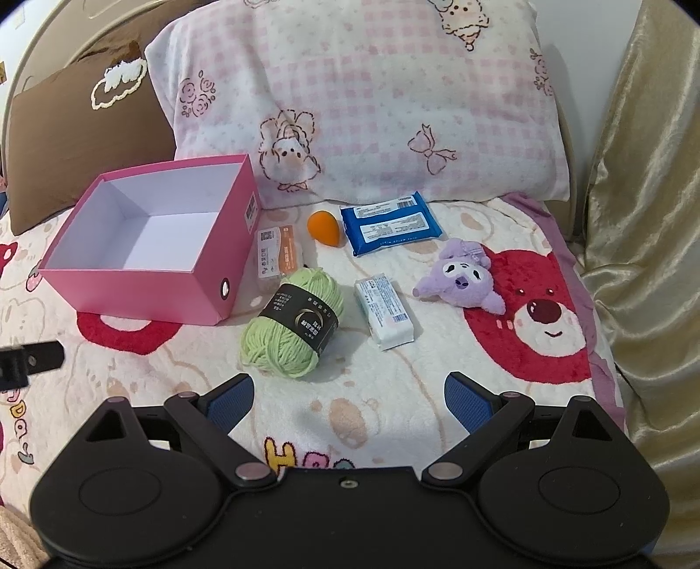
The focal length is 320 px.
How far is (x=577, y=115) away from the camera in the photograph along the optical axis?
54.6cm

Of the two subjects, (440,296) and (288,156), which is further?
(288,156)

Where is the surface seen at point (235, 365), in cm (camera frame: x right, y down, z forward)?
(-12.8, 7.2, 34.6)

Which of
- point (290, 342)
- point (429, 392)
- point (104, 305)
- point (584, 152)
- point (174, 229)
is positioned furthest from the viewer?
point (584, 152)

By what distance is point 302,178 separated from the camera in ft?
1.51

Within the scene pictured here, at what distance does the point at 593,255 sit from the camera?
2.289 feet

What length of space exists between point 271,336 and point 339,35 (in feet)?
1.41

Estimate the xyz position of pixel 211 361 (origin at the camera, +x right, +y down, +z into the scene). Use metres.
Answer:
(-0.159, 0.069, 0.348)

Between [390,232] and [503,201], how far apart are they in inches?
8.36

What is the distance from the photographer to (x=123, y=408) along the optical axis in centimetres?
7.1

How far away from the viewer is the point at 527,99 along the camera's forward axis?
0.38m

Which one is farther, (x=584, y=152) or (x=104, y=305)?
(x=584, y=152)

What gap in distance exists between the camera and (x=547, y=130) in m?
0.41

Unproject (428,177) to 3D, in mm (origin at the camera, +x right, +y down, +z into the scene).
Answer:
(121, -188, 456)

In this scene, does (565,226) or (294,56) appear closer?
(294,56)

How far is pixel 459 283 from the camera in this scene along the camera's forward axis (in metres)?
0.36

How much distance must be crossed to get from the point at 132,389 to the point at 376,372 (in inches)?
11.36

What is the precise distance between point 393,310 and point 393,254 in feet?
0.34

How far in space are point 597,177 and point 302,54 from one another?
2.511 feet

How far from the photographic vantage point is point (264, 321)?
1.009 ft

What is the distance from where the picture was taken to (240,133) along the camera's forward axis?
1.399 ft

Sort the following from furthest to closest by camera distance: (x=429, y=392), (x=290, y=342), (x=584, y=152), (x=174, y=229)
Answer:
(x=584, y=152) > (x=174, y=229) > (x=429, y=392) > (x=290, y=342)

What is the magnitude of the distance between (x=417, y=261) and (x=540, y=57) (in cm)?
41.2
